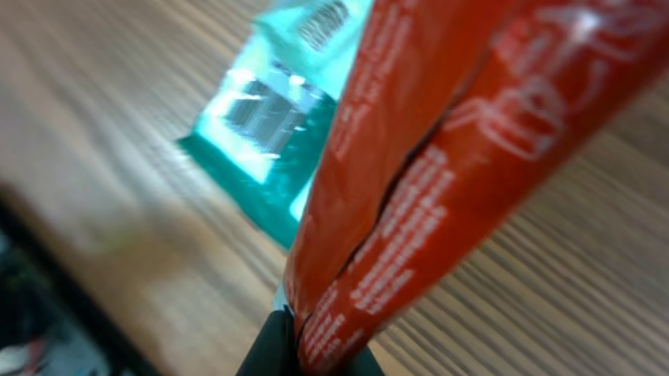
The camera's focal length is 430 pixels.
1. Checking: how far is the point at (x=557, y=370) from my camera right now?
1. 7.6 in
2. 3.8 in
1
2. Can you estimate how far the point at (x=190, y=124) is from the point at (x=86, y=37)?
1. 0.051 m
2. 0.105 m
2
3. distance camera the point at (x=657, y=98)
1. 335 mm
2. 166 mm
2
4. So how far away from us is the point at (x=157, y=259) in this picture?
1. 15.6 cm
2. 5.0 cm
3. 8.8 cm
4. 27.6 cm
4
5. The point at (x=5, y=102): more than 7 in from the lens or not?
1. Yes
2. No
1
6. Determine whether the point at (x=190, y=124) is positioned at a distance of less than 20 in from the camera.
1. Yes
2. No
1
